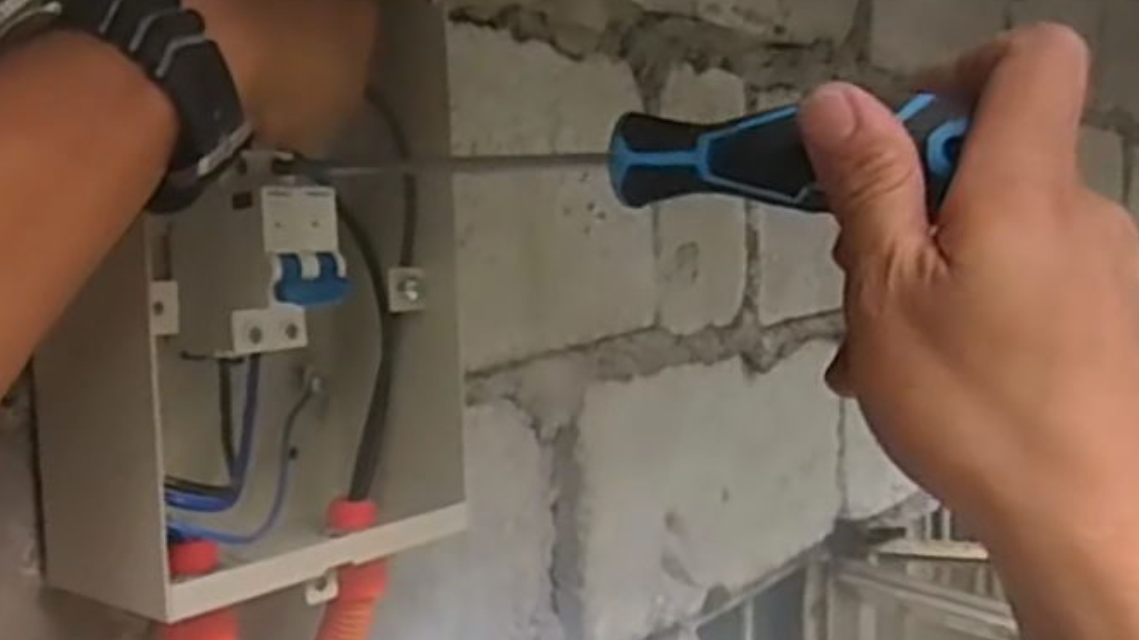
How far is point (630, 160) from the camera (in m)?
0.328
